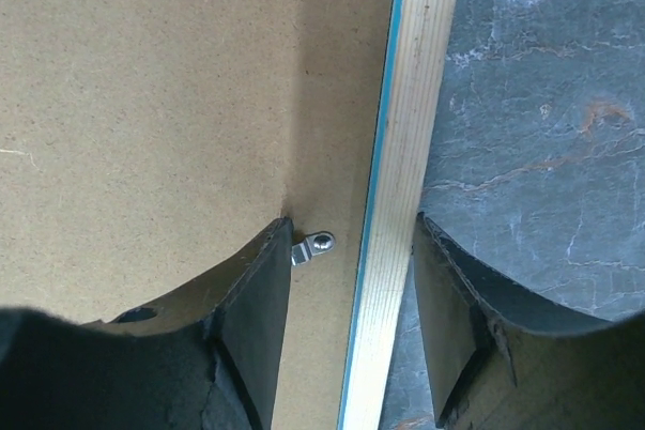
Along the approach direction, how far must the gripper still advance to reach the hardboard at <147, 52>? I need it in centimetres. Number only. 2.3
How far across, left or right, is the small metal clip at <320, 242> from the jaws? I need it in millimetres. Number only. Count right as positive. -11
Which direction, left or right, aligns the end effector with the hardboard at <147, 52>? left
